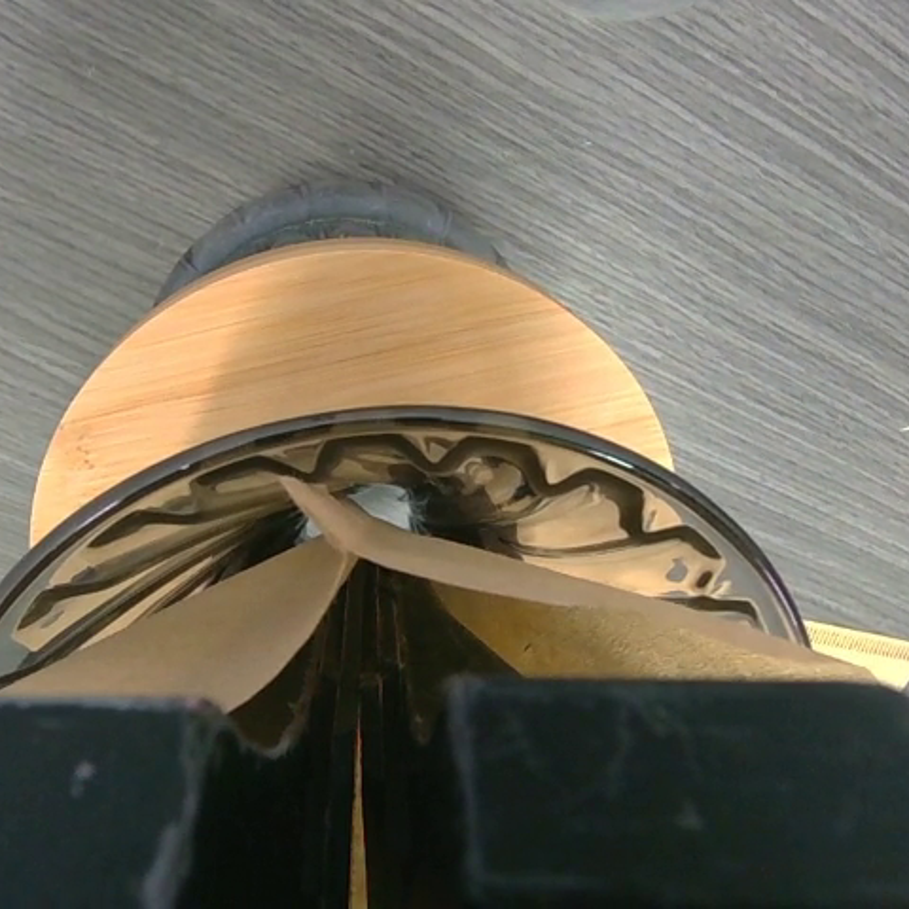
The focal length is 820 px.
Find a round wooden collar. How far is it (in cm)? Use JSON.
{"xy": [339, 322], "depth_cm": 13.2}
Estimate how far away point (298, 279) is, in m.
0.13
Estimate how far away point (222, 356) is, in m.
0.13
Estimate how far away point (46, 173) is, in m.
0.22
